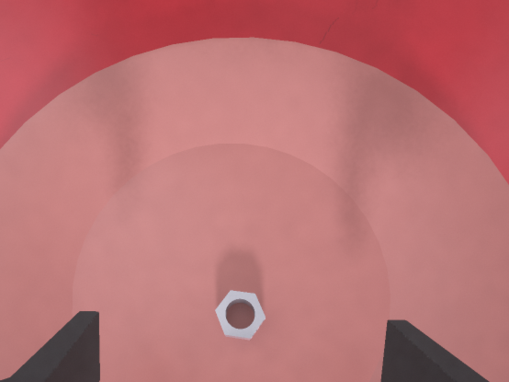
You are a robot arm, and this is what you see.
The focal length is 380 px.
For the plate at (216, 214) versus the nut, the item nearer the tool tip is the nut.
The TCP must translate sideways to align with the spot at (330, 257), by 3.9 centimeters to the right.
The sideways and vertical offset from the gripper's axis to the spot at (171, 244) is 2.6 centimeters to the left and 2.1 centimeters up.
